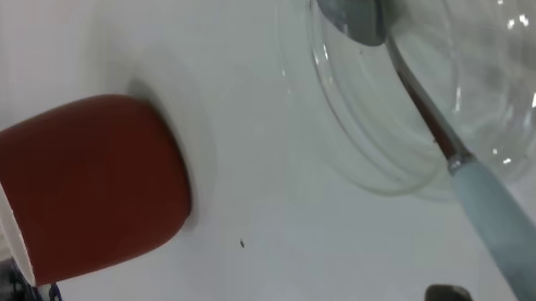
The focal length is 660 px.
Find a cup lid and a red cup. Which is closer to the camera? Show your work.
Cup lid: at (427, 48), depth ≈ 18.5 cm
Red cup: at (89, 183), depth ≈ 33.1 cm
Comparison: 18.5 < 33.1
Closer to the camera: cup lid
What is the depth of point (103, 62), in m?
0.42
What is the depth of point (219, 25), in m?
0.28
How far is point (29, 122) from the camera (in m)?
0.35
